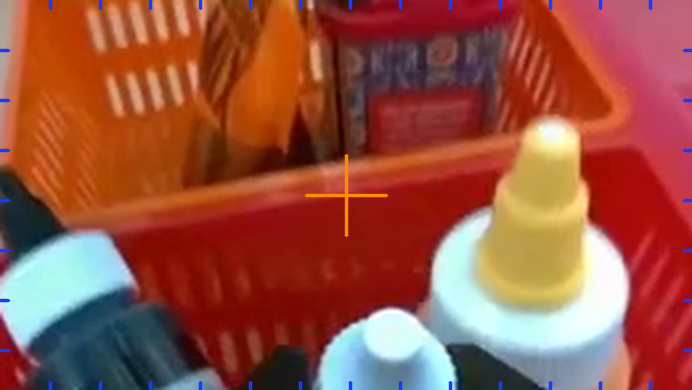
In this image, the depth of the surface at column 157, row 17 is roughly 0.270 m.
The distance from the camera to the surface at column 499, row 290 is 0.112 m.
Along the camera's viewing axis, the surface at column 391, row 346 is 0.085 m out.
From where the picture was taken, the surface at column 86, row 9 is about 0.265 m away.
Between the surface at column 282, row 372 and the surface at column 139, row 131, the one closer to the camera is the surface at column 282, row 372.
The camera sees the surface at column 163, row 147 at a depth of 0.287 m.
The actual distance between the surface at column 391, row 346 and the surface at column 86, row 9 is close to 0.212 m.
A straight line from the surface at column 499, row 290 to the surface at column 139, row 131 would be 0.202 m long.
